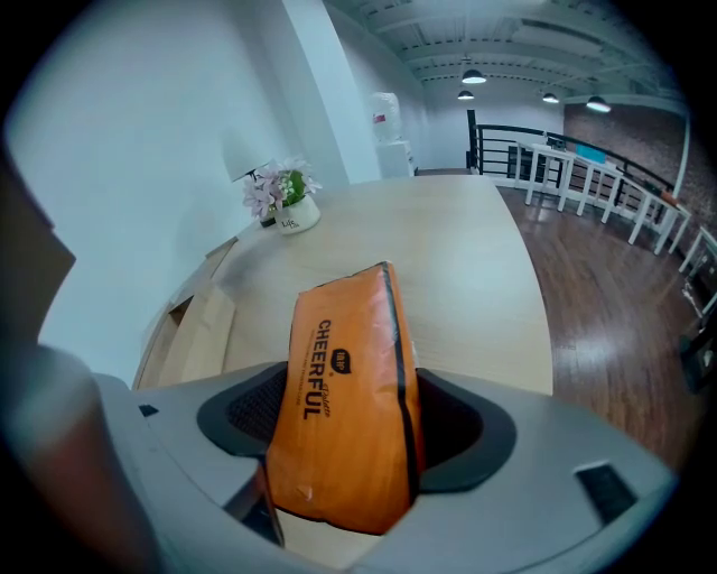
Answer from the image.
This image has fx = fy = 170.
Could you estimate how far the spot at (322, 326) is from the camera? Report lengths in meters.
0.097 meters from the camera.

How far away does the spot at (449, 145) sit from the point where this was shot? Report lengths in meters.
Around 2.939 meters.

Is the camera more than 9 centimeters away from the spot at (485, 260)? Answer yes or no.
Yes.

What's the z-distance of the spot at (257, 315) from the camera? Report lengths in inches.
Approximately 9.8 inches.

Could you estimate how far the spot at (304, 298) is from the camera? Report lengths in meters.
Around 0.115 meters.

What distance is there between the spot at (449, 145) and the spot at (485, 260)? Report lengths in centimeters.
roughly 466.6 centimeters

